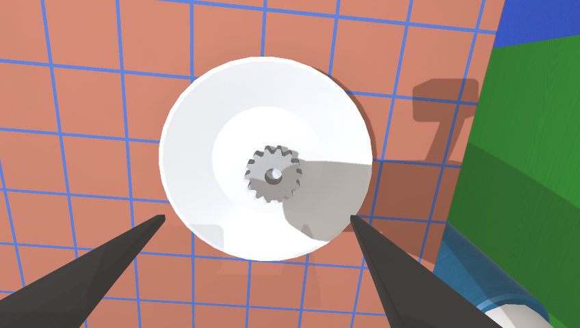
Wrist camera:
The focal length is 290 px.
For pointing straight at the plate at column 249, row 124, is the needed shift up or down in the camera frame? up
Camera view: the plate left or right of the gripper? left
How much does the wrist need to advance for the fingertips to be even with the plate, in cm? 10.3 cm
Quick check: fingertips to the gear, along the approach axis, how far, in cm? 8.9 cm
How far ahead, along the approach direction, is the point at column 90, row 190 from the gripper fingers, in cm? 10.4 cm
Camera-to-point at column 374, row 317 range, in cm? 29.8 cm
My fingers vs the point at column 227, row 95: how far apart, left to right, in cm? 3.2 cm to the left
